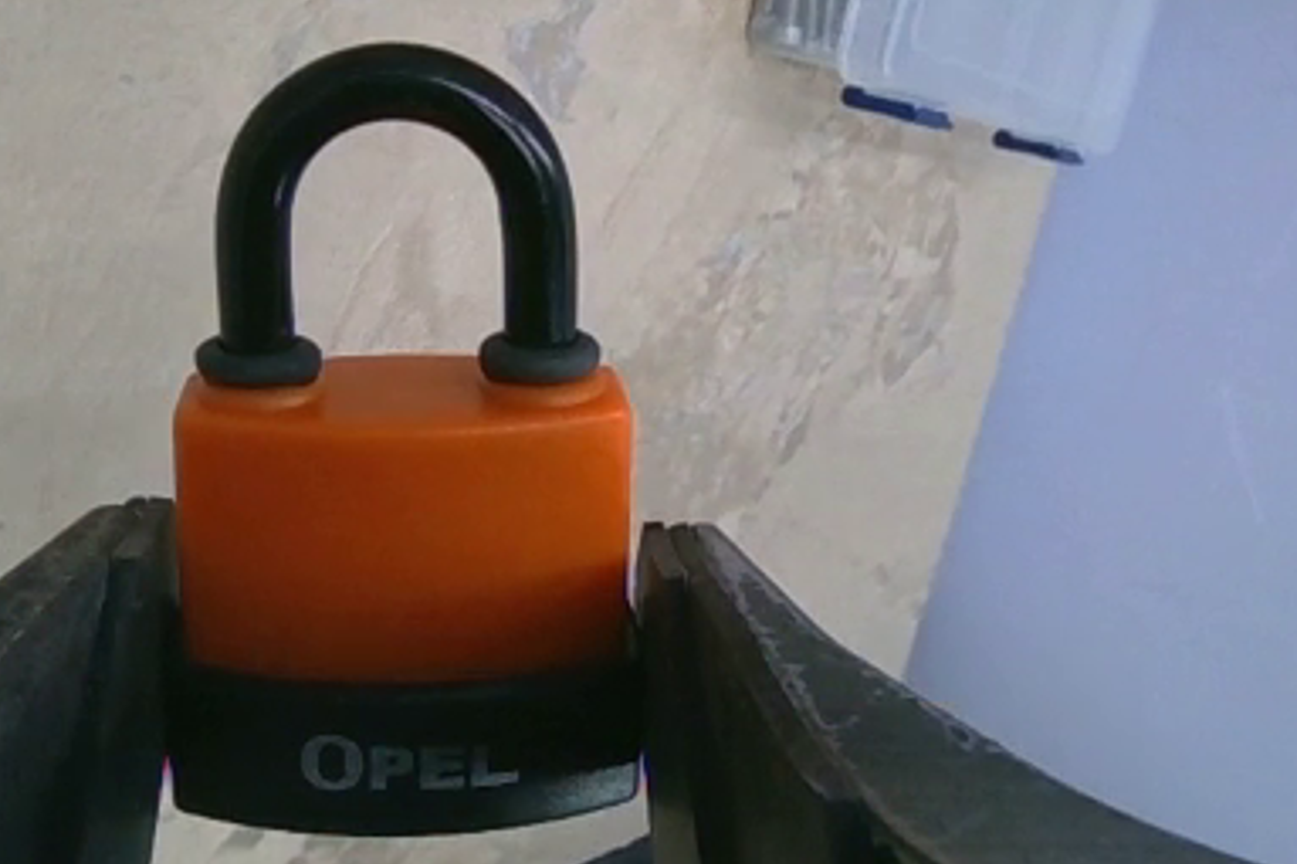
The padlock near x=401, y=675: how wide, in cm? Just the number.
4.0
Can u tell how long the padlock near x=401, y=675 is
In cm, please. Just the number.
7.1
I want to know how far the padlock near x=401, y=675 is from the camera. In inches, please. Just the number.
5.2
